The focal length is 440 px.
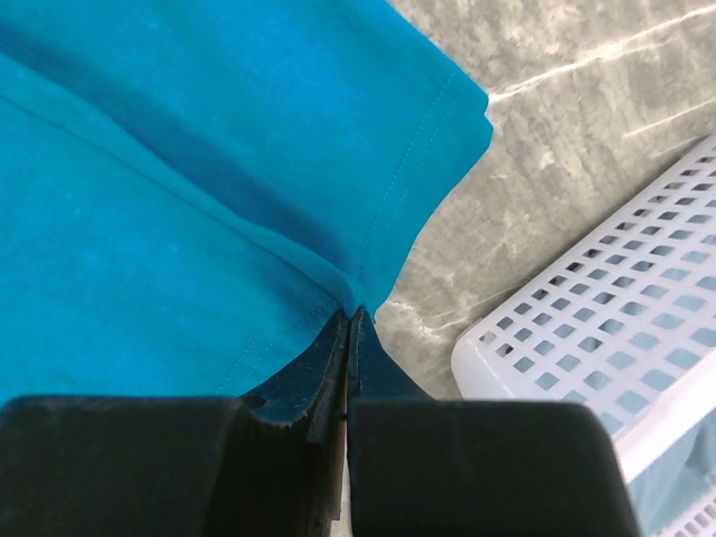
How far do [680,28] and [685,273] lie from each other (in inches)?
4.67

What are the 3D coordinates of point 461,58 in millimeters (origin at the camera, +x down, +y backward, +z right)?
(-77, -162, 35)

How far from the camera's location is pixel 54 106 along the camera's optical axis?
0.399ft

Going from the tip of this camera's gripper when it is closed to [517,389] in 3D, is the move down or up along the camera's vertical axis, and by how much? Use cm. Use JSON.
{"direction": "down", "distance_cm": 2.7}

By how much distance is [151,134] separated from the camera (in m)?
0.135

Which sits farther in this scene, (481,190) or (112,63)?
(481,190)

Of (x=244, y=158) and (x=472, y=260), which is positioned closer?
(x=244, y=158)

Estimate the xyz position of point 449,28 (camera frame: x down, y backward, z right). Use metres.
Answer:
(-0.084, -0.155, 0.029)

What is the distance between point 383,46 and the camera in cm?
14.5

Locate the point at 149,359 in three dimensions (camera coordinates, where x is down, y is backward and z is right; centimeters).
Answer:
(3.5, -16.2, -8.1)

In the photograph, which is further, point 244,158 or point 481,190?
point 481,190

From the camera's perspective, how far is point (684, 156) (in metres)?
0.231

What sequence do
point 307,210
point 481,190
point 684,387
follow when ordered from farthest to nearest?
point 481,190, point 307,210, point 684,387

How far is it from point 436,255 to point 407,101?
0.223ft

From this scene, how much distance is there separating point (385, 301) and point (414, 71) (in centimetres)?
9.1

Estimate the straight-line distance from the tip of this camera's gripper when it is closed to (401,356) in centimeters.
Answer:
6.9

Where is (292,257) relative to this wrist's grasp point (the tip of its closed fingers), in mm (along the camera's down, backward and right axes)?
(-22, -12, -22)

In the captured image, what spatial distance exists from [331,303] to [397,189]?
51 millimetres

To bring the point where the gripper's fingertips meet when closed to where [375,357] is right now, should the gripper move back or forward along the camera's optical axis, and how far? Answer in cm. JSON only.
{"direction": "back", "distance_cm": 4.8}

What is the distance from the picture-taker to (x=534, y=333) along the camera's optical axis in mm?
180

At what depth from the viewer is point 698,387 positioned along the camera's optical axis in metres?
0.114

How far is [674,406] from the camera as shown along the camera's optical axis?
11.4cm

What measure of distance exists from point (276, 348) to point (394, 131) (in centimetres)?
9.5

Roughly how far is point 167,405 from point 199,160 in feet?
0.403

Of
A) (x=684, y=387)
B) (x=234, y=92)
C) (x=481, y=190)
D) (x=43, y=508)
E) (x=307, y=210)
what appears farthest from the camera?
(x=481, y=190)

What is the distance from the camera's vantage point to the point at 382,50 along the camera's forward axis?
0.145 metres

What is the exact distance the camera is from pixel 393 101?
0.154 m
